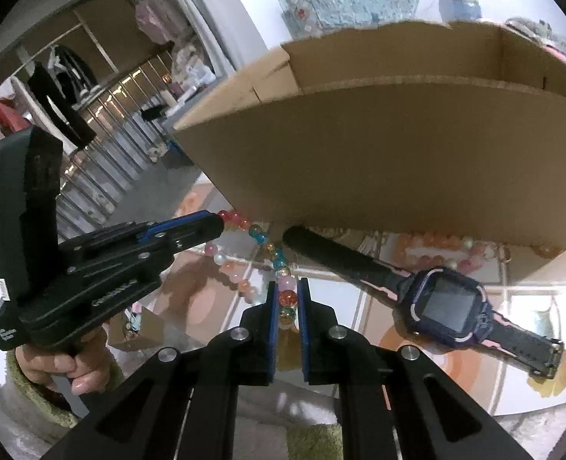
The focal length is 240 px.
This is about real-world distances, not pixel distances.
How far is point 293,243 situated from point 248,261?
0.041 metres

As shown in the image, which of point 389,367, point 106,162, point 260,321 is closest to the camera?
point 389,367

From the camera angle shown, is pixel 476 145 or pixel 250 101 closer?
pixel 476 145

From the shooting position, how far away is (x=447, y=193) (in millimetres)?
98

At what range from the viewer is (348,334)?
7.4 centimetres

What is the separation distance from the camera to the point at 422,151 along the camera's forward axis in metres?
0.084

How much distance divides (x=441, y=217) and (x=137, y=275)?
0.523 feet

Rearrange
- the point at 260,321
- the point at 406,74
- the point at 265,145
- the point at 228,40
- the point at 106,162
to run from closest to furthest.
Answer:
the point at 260,321
the point at 265,145
the point at 406,74
the point at 228,40
the point at 106,162

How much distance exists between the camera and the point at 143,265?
0.090 metres

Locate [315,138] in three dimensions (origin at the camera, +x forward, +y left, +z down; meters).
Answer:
(0.102, -0.015, -0.042)

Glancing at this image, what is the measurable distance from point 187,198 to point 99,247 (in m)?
0.181

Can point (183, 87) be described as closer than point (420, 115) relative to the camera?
No

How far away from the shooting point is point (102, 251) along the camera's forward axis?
121 millimetres

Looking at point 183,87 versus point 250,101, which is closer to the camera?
point 250,101

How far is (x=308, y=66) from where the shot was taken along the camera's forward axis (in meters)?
0.239

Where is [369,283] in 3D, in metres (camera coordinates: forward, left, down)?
(0.137, -0.054, 0.033)

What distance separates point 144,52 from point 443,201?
9.937 ft

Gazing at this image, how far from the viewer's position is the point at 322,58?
22.4cm

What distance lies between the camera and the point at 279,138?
0.354 feet

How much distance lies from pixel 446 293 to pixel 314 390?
3.72 inches

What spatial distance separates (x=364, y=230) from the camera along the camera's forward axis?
0.523 ft

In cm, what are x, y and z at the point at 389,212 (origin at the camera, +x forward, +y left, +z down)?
(13.0, -6.4, -1.1)
